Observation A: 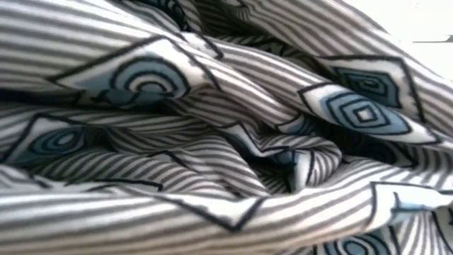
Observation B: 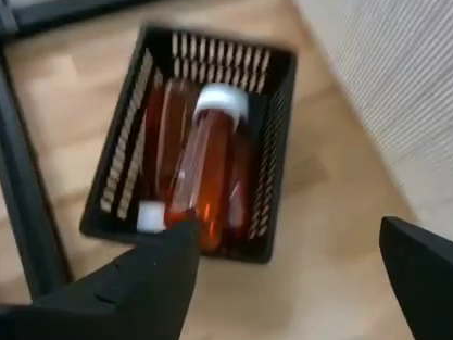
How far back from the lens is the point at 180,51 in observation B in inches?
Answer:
10.8 in
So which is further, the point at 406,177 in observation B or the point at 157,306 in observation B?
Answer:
the point at 406,177 in observation B
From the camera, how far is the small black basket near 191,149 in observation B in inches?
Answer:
8.8 in
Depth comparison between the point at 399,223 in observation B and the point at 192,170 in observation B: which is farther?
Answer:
the point at 192,170 in observation B
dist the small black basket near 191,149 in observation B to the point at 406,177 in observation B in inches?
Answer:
6.3 in
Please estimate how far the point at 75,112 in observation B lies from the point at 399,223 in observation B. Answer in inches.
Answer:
10.3 in
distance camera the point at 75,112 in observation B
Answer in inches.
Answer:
11.3 in
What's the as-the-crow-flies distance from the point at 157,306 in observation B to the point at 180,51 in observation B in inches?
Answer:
9.2 in
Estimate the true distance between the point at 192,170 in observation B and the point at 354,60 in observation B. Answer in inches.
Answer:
6.0 in
